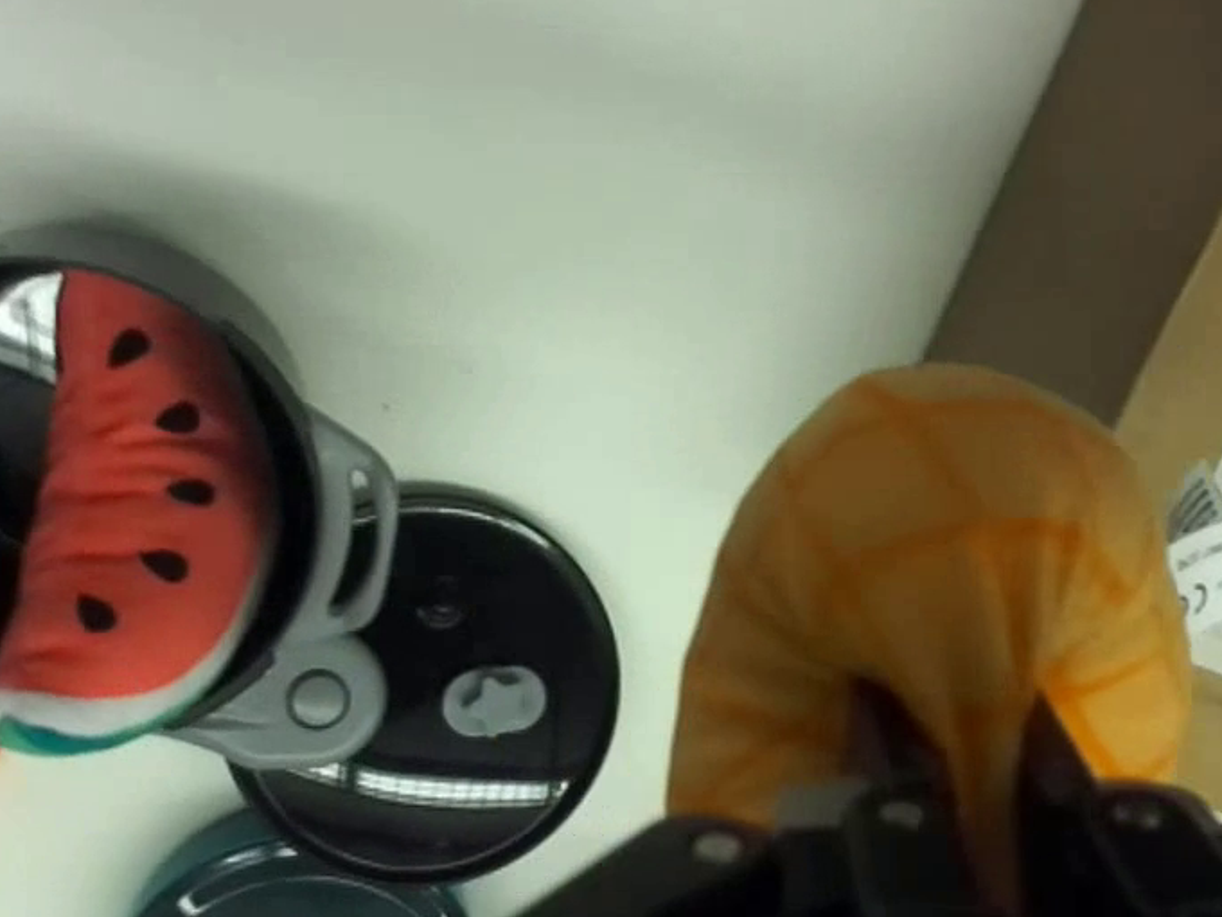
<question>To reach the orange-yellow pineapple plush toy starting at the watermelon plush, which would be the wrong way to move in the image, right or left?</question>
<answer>Left</answer>
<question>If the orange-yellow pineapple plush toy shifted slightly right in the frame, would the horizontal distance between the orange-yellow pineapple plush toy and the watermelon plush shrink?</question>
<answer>No</answer>
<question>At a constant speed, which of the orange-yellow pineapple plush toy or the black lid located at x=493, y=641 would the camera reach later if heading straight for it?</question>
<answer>The black lid</answer>
